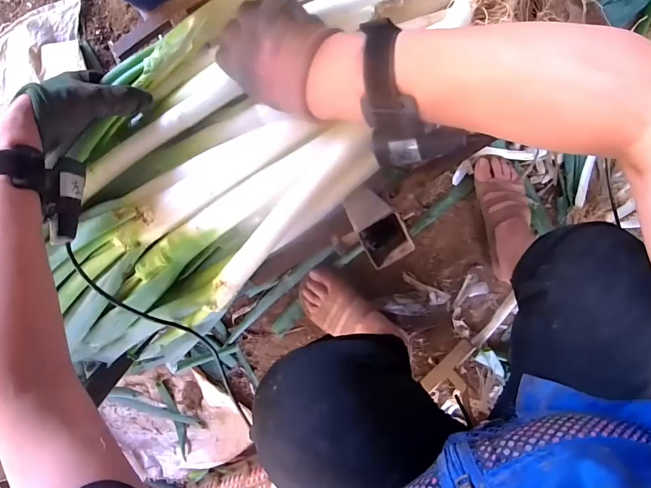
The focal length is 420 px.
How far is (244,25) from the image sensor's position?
29.9 centimetres

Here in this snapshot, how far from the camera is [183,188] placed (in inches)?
13.75

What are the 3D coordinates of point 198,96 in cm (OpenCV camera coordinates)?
(-12.2, -13.8, 36.5)

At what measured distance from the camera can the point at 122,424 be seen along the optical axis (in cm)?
85.8

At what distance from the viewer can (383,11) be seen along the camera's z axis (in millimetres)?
378

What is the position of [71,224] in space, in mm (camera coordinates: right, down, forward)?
(-207, -13, 295)

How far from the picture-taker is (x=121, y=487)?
0.17 metres

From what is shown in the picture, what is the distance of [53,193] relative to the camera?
0.924 ft

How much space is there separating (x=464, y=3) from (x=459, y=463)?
1.247 feet

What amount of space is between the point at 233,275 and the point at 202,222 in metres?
0.05

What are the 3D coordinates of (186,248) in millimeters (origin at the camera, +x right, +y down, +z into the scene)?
(-123, 5, 356)

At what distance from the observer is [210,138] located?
0.37 meters

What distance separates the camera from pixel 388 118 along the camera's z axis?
10.03 inches

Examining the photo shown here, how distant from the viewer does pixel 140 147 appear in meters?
0.34
